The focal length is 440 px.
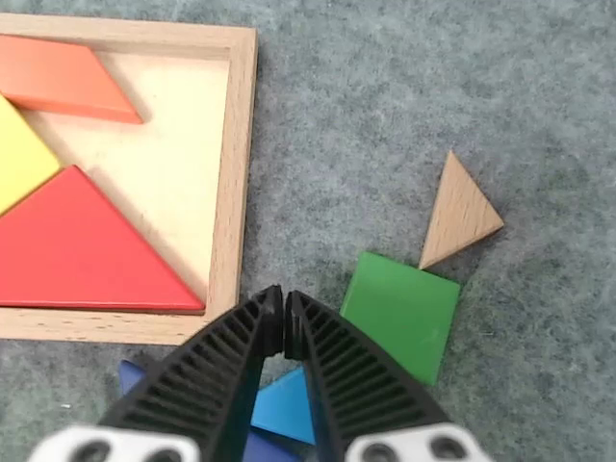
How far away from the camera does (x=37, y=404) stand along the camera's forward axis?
14.7 centimetres

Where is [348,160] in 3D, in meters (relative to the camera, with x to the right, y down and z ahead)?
(0.018, -0.026, 0.172)

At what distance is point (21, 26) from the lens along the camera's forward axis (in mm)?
172

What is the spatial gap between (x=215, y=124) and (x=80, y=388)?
10.5cm

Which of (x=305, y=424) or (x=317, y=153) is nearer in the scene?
(x=305, y=424)

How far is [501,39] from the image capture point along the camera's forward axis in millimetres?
186

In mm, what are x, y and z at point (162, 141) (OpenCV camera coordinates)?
(-54, -33, 168)

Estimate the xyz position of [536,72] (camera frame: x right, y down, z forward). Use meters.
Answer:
(0.097, -0.064, 0.182)

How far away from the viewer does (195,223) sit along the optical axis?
0.527 feet

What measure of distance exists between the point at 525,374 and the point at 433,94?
0.111 meters

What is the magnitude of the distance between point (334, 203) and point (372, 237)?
0.063 feet

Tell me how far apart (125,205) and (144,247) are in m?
0.022

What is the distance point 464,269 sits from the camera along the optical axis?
0.529 feet

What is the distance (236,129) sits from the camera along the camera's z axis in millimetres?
165

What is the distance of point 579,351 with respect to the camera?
154 millimetres

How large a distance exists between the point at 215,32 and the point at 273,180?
64 millimetres

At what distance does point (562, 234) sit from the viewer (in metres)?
0.165

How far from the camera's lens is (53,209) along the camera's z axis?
151 millimetres

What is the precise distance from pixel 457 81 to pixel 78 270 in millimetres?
161

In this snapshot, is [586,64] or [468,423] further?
[586,64]
